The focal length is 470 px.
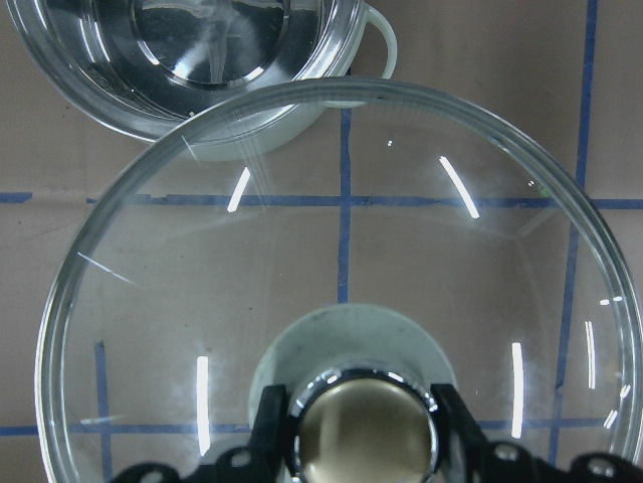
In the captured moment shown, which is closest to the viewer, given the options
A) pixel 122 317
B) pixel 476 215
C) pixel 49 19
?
pixel 49 19

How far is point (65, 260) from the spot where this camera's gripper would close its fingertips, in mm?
126

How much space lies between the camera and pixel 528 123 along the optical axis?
1.523 feet

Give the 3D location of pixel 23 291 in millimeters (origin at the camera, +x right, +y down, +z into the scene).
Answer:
(-299, 50, 464)

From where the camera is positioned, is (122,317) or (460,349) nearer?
(122,317)

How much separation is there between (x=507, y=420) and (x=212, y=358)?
0.322m

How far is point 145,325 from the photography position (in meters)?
0.447

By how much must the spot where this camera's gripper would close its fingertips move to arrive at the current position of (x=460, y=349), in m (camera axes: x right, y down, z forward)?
(0.133, 0.056, 0.333)

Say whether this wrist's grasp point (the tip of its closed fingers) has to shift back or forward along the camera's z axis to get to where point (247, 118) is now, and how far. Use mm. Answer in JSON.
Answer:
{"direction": "forward", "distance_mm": 37}

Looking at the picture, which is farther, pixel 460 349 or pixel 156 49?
pixel 460 349

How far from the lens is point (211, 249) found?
1.496 ft

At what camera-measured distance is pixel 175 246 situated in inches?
17.60

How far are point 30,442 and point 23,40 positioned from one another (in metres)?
0.403

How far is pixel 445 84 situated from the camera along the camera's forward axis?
45.5 centimetres

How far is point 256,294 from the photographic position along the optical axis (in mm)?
469

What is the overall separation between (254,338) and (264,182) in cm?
15.5

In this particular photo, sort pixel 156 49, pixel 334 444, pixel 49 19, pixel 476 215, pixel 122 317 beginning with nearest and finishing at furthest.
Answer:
pixel 334 444 < pixel 49 19 < pixel 156 49 < pixel 122 317 < pixel 476 215

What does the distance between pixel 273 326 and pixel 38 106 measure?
30.9 cm

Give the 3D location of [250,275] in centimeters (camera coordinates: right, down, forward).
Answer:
(-7.3, 3.4, 46.6)

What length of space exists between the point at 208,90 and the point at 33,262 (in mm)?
246

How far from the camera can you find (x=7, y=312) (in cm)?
46.6

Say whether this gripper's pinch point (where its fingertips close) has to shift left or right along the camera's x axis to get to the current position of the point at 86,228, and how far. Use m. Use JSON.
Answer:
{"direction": "left", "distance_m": 0.106}

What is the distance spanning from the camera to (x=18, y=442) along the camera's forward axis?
1.592ft

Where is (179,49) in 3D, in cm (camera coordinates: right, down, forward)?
(-12.5, -16.6, 40.5)

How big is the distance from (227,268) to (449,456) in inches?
13.92

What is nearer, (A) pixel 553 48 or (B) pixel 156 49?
(B) pixel 156 49

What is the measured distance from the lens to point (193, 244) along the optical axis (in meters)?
0.452
